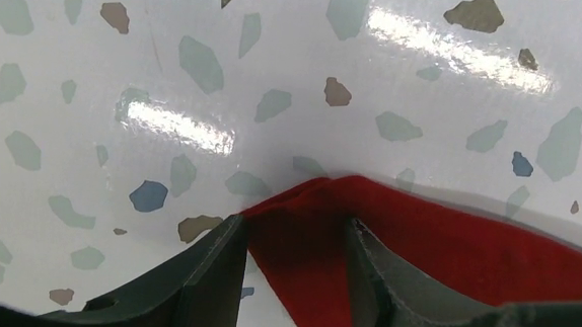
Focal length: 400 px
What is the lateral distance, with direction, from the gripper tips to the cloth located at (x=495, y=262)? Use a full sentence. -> The left/right gap between the gripper fingers and the cloth located at (x=495, y=262) measures 0.077m to the right.
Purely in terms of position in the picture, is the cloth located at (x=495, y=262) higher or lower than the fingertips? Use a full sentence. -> The cloth located at (x=495, y=262) is lower in the picture.
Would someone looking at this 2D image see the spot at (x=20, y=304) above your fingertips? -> No.
